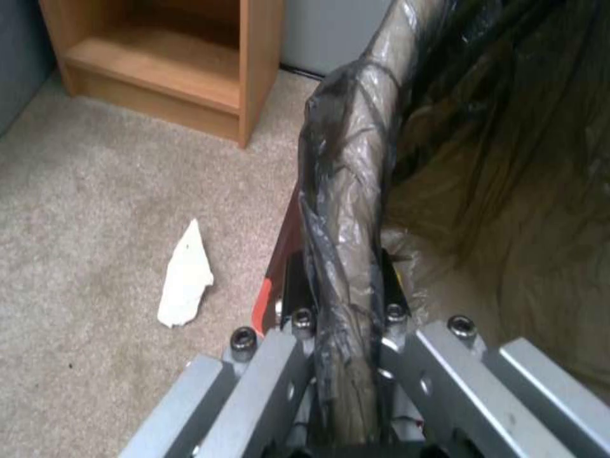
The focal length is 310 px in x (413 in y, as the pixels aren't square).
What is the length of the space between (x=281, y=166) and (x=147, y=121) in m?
0.29

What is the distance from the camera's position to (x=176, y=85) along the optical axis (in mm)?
633

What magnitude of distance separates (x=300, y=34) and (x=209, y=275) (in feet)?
1.90

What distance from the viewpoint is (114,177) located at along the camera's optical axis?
569 mm

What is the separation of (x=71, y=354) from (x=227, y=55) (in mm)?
555

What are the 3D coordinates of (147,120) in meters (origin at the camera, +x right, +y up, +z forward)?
(-0.332, 0.179, 0.662)

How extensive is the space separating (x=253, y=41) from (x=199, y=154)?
197mm

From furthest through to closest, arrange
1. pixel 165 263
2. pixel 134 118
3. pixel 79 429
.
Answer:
1. pixel 134 118
2. pixel 165 263
3. pixel 79 429

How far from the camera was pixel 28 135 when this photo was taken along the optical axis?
0.58 metres

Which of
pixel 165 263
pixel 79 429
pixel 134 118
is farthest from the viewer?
pixel 134 118

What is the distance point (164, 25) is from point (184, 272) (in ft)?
1.81

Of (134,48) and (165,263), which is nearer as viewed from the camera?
(165,263)

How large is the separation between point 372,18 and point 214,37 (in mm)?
391

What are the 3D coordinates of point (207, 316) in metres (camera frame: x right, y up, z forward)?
(-0.141, -0.092, 0.458)

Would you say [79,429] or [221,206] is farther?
[221,206]

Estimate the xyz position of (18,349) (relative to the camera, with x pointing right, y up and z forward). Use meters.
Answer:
(-0.361, -0.110, 0.393)

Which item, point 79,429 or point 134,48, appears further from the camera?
point 134,48

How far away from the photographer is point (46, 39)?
2.160ft

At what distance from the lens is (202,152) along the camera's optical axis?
0.64 metres

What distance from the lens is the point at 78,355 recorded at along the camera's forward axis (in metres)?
0.40

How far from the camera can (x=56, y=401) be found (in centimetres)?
37.0

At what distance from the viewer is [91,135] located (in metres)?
0.61

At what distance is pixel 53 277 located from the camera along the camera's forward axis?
45.1 cm
